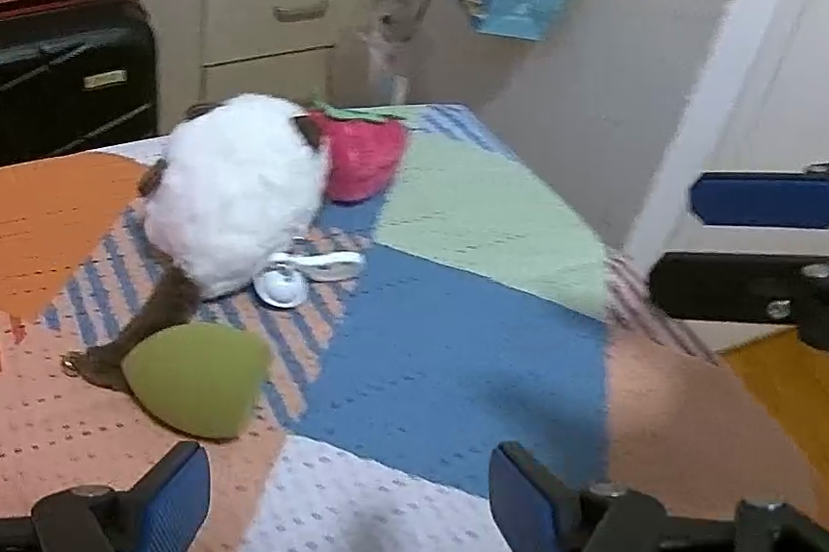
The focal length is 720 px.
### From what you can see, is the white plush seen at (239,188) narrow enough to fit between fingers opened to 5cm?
No

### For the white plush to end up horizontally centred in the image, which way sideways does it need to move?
Right

